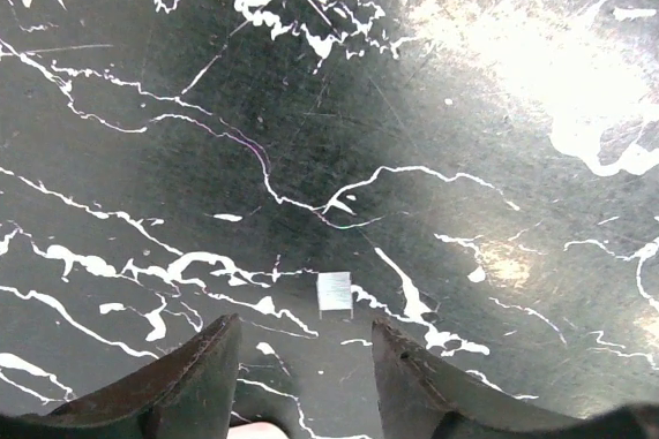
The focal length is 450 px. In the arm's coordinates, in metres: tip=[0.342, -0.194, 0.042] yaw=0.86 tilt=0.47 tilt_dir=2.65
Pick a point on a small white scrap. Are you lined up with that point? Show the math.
Small white scrap: at (332, 285)
Where the gripper would land: (313, 285)
Offset right in the image ~ 0.007 m
Offset up in the image ~ 0.001 m
Image right, in the arm's axes = (cos(yaw), sin(yaw)) = (cos(0.86), sin(0.86)) = (0.652, 0.758)
Image up, in the arm's axes = (-sin(yaw), cos(yaw)) = (-0.758, 0.652)
Move = offset right * image right + offset up * image up = 0.007 * (0.652, 0.758) + 0.001 * (-0.758, 0.652) = (0.004, 0.006) m
Target = tip + move = (0.342, -0.194) + (0.004, 0.006) = (0.346, -0.188) m
Distance to move = sqrt(0.004**2 + 0.006**2) = 0.007 m
Lined up (within 0.02 m)? 0.007 < 0.02, so yes
